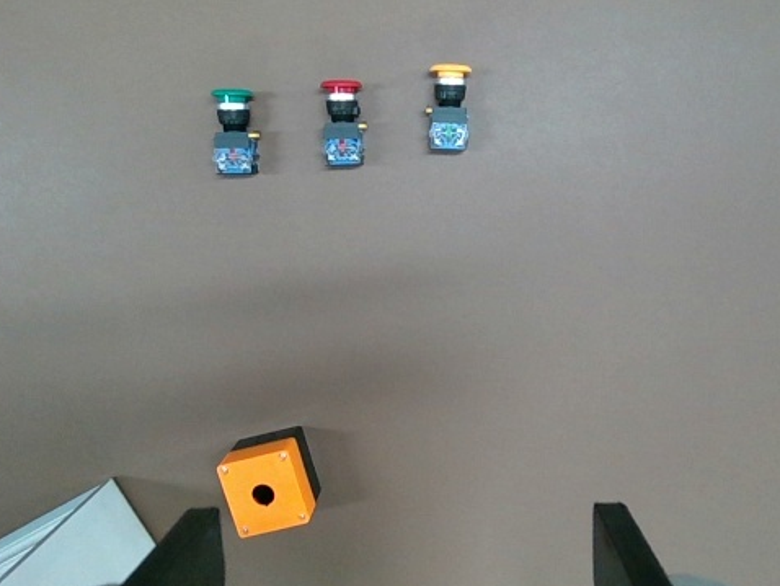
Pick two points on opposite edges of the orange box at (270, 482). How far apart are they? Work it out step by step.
Real size ≈ 8.5 cm
Edge pixels: (224, 494), (313, 471)
Apparent size = √((313 − 224)² + (494 − 471)²) = 92 px
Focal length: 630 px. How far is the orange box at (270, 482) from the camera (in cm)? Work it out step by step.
Depth = focal length × real size / apparent size = 630 × 8.5 / 92 = 58.2 cm
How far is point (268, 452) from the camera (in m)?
0.603
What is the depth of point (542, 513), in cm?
67.8
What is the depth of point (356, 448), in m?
0.663
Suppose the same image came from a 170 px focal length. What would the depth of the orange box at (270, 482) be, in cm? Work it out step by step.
Depth = focal length × real size / apparent size = 170 × 8.5 / 92 = 15.7 cm
